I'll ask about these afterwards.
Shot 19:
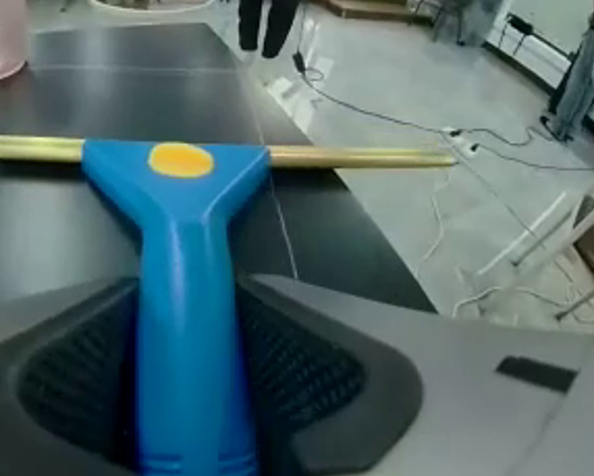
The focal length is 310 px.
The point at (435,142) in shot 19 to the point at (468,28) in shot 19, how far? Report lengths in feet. I'd say 9.0 ft.
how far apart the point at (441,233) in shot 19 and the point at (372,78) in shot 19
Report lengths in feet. Close to 4.5 ft.
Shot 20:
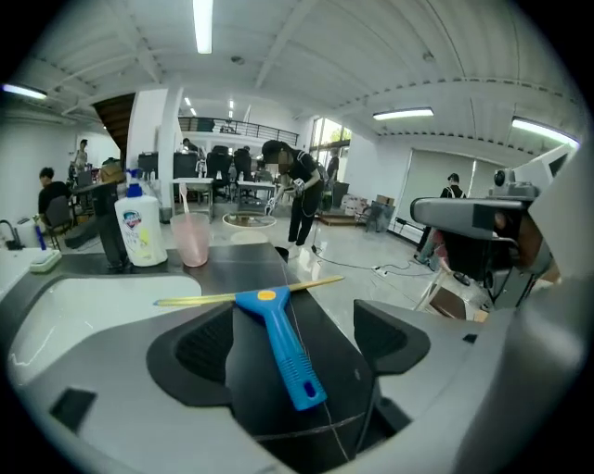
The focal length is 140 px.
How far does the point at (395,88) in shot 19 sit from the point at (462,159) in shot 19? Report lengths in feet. Around 2.4 ft.
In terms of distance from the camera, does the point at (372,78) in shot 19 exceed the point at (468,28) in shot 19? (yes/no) no
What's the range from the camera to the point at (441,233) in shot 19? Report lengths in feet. The point at (441,233) in shot 19 sits about 5.0 ft away.
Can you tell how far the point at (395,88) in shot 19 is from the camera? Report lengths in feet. Its depth is about 7.4 ft.
